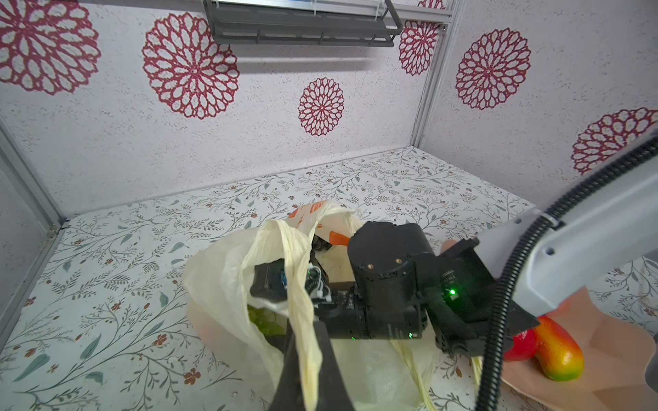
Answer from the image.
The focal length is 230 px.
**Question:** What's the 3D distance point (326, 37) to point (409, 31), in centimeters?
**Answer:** 34.6 cm

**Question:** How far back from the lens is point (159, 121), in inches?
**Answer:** 21.8 in

